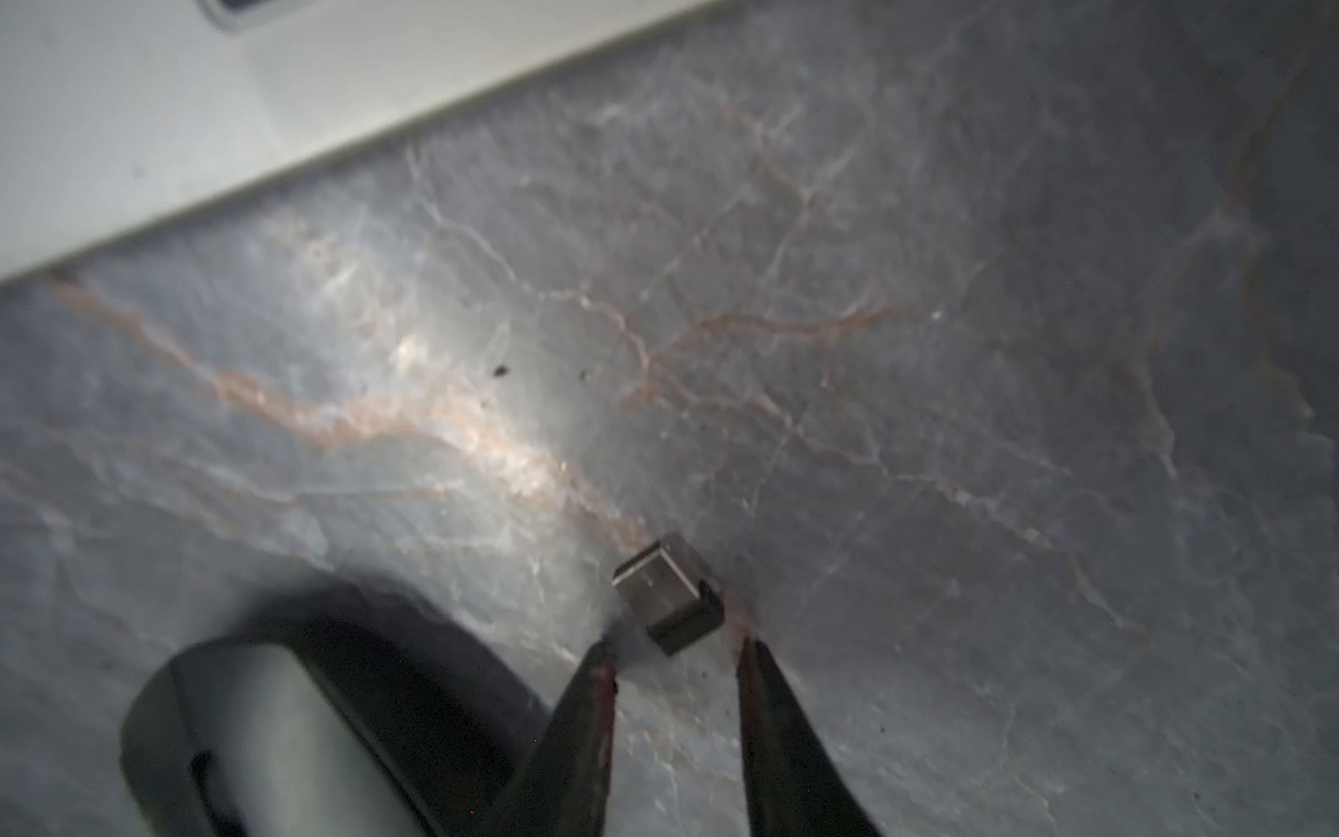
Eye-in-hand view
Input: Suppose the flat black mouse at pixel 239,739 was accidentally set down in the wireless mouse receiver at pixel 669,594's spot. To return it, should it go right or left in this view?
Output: left
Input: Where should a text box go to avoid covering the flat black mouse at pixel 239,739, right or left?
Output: right
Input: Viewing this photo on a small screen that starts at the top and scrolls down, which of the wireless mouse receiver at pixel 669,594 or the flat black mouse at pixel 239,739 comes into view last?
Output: the flat black mouse
